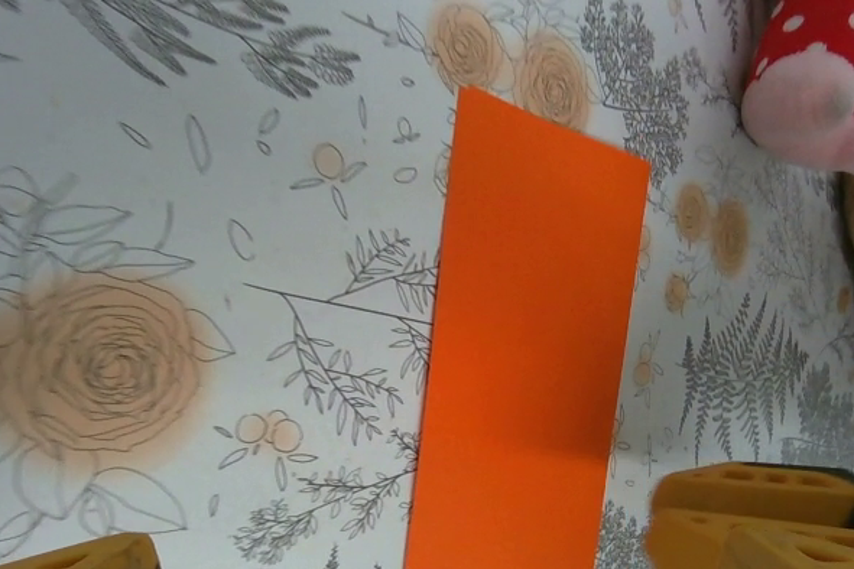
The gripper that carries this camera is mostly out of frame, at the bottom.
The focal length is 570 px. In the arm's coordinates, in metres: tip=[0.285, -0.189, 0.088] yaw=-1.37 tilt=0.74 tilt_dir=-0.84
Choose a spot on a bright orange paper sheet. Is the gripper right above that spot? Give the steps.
Bright orange paper sheet: pixel (545, 201)
Going straight down, the gripper lands at: (262, 456)
Gap right in the picture ≈ 0.109 m
Gap up in the picture ≈ 0.076 m
Picture right, in the arm's axes = (cos(yaw), sin(yaw)) = (cos(-1.37), sin(-1.37)) = (0.199, -0.980)
Picture up, in the arm's axes = (-sin(yaw), cos(yaw)) = (0.980, 0.199)
Move = gap right × picture right + gap up × picture up = 0.109 × (0.199, -0.980) + 0.076 × (0.980, 0.199) = (0.096, -0.092) m
Goal = tip + move = (0.285, -0.189) + (0.096, -0.092) = (0.381, -0.281) m
Length of the move = √(0.096² + (-0.092)²) = 0.133 m
Lined up (within 0.02 m)? 0.133 ≥ 0.02, so no
